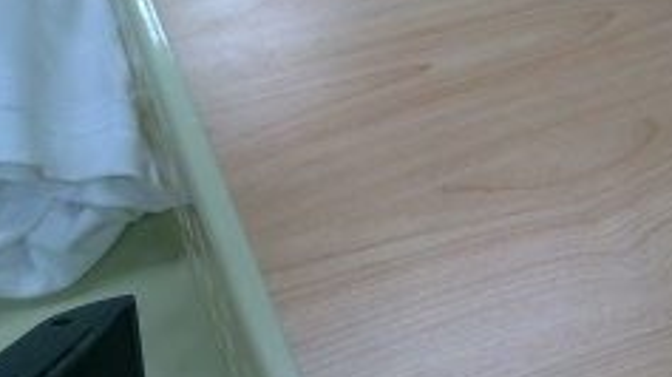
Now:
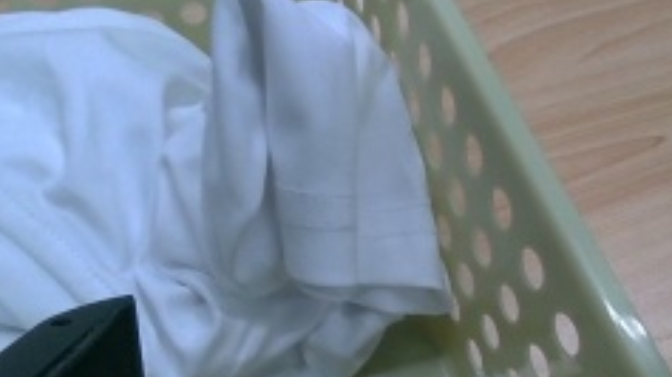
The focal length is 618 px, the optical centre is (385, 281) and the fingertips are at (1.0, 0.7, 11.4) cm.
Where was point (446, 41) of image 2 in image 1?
out of view
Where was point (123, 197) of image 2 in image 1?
out of view
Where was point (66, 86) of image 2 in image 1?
out of view
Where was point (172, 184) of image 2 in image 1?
out of view
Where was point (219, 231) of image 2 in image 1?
out of view
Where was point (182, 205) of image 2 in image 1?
out of view
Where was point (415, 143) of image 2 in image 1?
[120, 46]
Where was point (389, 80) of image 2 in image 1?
out of view
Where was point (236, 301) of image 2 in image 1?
out of view
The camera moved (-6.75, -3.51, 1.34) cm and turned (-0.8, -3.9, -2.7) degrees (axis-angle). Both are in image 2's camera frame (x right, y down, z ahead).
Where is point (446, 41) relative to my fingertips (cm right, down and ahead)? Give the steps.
Same point in image 1: out of view, so can't triangulate
Estimated depth: about 13.6 cm
Right of the camera = (x - centre x) * depth / focal length = (446 - 385) * 13.6 / 618 = 1.3 cm
Down from the camera = (y - centre y) * depth / focal length = (41 - 281) * 13.6 / 618 = -5.3 cm
Offset = (right, down, depth) - fingertips = (1.3, -5.3, 13.6) - (1.0, 0.7, 11.4) = (0.3, -6.0, 2.2) cm
Between the fingers? no
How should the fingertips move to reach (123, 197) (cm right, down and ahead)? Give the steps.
Same point in image 1: out of view, so can't triangulate
Estimated depth: about 15.9 cm
Right of the camera = (x - centre x) * depth / focal length = (123 - 385) * 15.9 / 618 = -6.7 cm
Down from the camera = (y - centre y) * depth / focal length = (197 - 281) * 15.9 / 618 = -2.2 cm
Offset = (right, down, depth) - fingertips = (-6.7, -2.2, 15.9) - (1.0, 0.7, 11.4) = (-7.7, -2.9, 4.5) cm
Between the fingers? no
